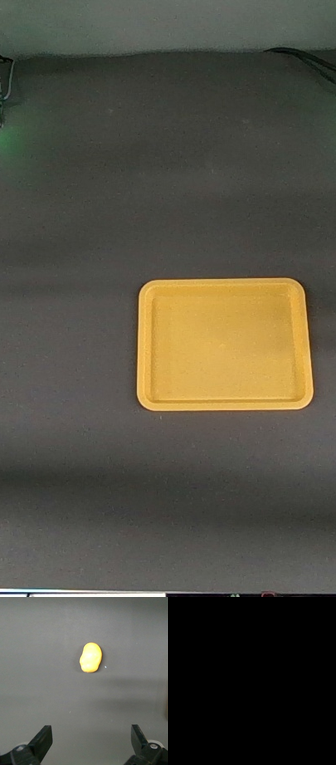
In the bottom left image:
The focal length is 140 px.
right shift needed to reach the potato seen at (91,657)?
no
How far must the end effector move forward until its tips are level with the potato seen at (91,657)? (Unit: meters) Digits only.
0.25
